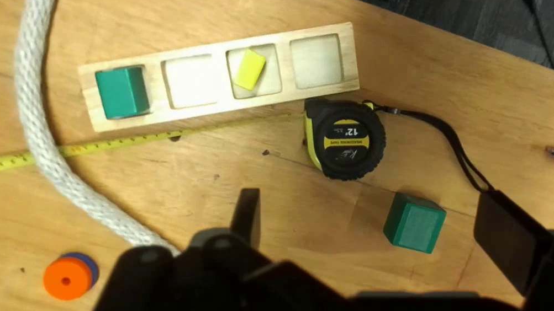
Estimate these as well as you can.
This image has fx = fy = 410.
real length of the wooden tray?
1) 211 millimetres
2) 103 millimetres
-> 1) 211 millimetres
Give me the width of the wooden tray, please.
1) 175 millimetres
2) 96 millimetres
3) 53 millimetres
-> 3) 53 millimetres
What would you say the width of the green cube is?
1) 102 millimetres
2) 66 millimetres
3) 43 millimetres
-> 3) 43 millimetres
Give the depth of the tape measure relative to the camera.
1) 304 millimetres
2) 591 millimetres
3) 156 millimetres
4) 1151 millimetres
-> 1) 304 millimetres
